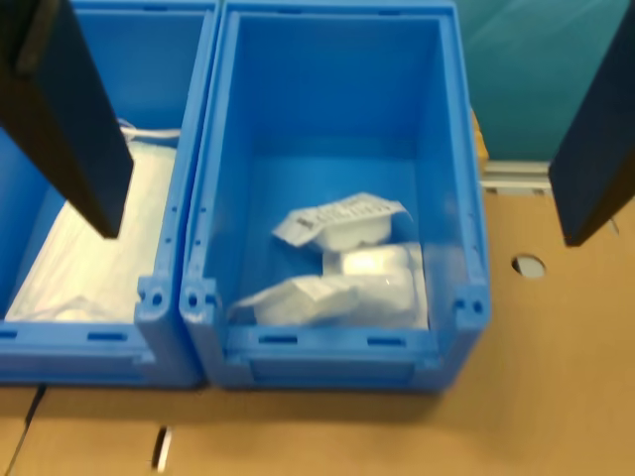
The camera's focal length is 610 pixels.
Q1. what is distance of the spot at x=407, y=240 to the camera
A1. Its depth is about 44.4 cm.

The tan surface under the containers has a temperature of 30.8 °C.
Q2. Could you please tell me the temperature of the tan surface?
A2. The tan surface has a temperature of 30.8 °C.

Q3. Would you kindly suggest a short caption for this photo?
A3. Gripper above blue plastic containers

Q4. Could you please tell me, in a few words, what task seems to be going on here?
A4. Picking or placing small packages

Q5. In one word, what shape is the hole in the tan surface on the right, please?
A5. Round

